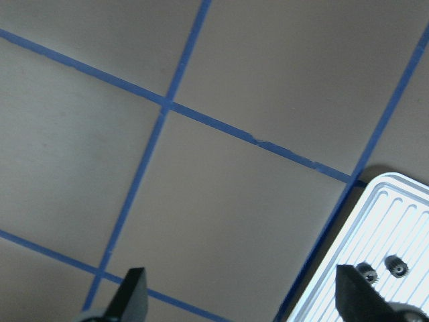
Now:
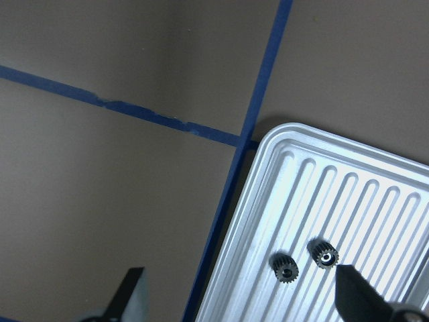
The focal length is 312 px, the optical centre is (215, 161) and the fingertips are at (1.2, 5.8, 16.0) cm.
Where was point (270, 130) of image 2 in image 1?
[377, 176]
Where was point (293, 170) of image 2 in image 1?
[385, 203]
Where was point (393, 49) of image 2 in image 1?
out of view
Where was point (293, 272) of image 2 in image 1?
[374, 277]
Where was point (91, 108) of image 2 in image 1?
[247, 145]
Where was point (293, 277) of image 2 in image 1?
[373, 281]
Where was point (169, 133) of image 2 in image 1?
[300, 168]
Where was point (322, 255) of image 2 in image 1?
[397, 268]
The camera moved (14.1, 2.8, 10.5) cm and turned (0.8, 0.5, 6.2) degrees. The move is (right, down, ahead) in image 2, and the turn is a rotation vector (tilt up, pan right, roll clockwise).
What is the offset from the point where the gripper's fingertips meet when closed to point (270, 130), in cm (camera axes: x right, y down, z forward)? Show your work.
Same point in image 1: (377, 176)
Lens distortion: small
Corrected for the turn = (377, 176) rotated by (-0.8, -0.5, -6.2) degrees = (375, 163)
Parallax in x = 375 - 270 = 105 px
Pixels from centre = 375 - 215 = 160 px
Depth = (focal length * move right - pixels from centre * move ahead) / parallax = (312 * 14.1 - 160 * 10.5) / 105 = (4399.2 - 1680) / 105 = 2719.2 / 105 = 25.9 cm
Right of the camera = (x - centre x) * depth / focal length = (270 - 215) * 25.9 / 312 = 4.6 cm
Down from the camera = (y - centre y) * depth / focal length = (130 - 161) * 25.9 / 312 = -2.6 cm
Offset = (right, down, depth) - fingertips = (4.6, -2.6, 25.9) - (1.2, 5.8, 16.0) = (3.4, -8.4, 9.9) cm
Between the fingers? no
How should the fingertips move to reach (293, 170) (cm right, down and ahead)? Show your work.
Same point in image 1: (385, 203)
Lens distortion: small
Corrected for the turn = (385, 203) rotated by (-0.8, -0.5, -6.2) degrees = (386, 189)
Parallax in x = 386 - 293 = 93 px
Pixels from centre = 386 - 215 = 171 px
Depth = (focal length * move right - pixels from centre * move ahead) / parallax = (312 * 14.1 - 171 * 10.5) / 93 = (4399.2 - 1795.5) / 93 = 2603.7 / 93 = 28.0 cm
Right of the camera = (x - centre x) * depth / focal length = (293 - 215) * 28.0 / 312 = 7.0 cm
Down from the camera = (y - centre y) * depth / focal length = (170 - 161) * 28.0 / 312 = 0.8 cm
Offset = (right, down, depth) - fingertips = (7.0, 0.8, 28.0) - (1.2, 5.8, 16.0) = (5.8, -5.0, 12.0) cm
Between the fingers? no
